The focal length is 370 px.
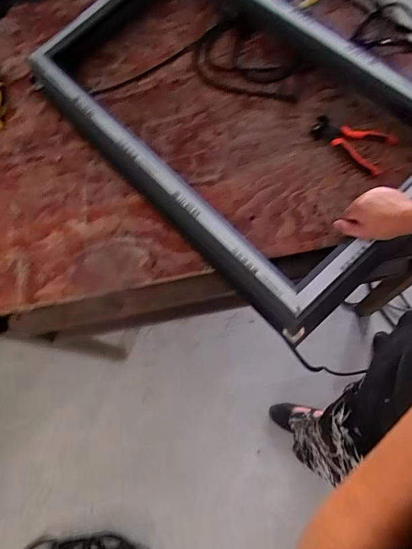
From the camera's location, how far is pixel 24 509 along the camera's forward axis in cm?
131.8

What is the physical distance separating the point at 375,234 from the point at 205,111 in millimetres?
493

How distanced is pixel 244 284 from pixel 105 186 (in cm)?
39.3

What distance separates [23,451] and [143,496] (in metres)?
0.464

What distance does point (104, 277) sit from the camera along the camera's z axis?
0.776m

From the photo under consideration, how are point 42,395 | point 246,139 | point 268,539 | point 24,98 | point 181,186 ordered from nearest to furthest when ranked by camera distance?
1. point 181,186
2. point 246,139
3. point 24,98
4. point 268,539
5. point 42,395

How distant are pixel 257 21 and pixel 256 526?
149.1 cm

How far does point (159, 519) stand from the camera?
129.6cm

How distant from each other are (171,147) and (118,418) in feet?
3.399

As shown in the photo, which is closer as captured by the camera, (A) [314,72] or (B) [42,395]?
(A) [314,72]

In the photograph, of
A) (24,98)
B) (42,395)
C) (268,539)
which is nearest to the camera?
(24,98)

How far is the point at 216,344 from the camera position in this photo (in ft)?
4.762

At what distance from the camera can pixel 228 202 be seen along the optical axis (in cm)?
78.4

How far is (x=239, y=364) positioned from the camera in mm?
1417

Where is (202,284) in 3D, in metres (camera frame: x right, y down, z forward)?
(-0.006, 0.021, 0.762)

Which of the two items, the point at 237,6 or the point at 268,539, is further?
the point at 268,539

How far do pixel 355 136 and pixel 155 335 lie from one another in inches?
38.19

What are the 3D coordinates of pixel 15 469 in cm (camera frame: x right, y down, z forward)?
(-68.5, 70.2, 134.5)

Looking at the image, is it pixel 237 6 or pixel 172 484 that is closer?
pixel 237 6

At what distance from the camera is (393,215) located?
0.588 metres

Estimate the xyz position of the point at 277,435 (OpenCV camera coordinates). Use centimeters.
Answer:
(24.7, 56.1, 130.3)

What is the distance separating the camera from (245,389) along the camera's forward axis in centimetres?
137.6

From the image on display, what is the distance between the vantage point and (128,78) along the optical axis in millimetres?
940
